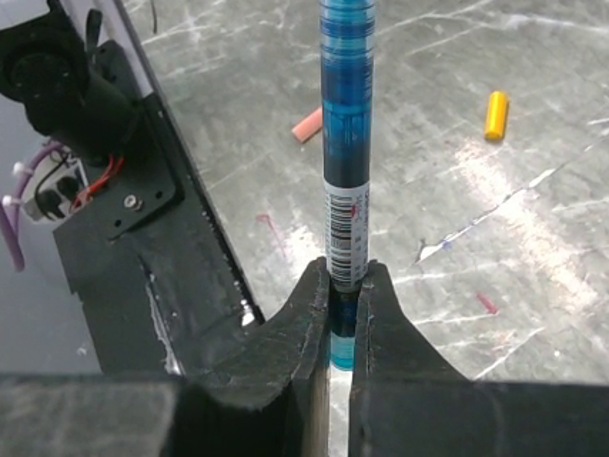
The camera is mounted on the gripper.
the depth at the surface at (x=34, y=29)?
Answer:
37.1 centimeters
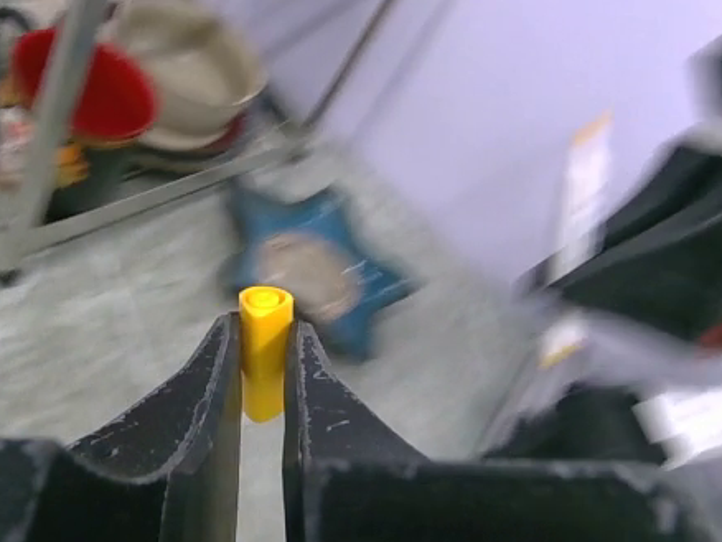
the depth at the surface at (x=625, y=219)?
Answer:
32.6 centimeters
